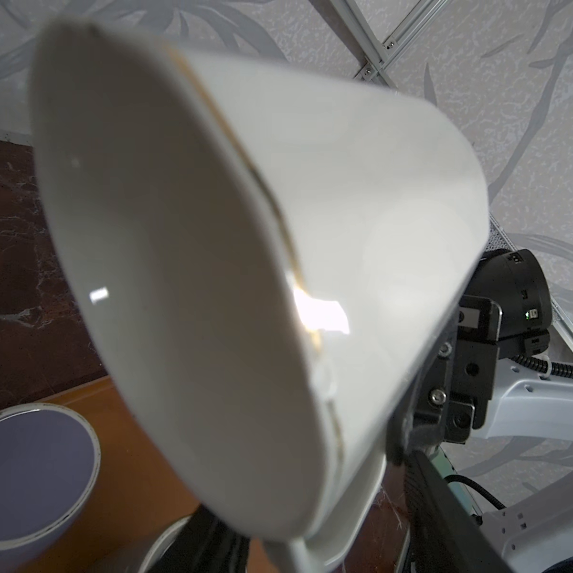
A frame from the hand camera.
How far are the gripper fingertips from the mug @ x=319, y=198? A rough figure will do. 0.08 m
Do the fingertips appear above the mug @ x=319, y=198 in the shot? no
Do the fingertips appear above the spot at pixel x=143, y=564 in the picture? yes
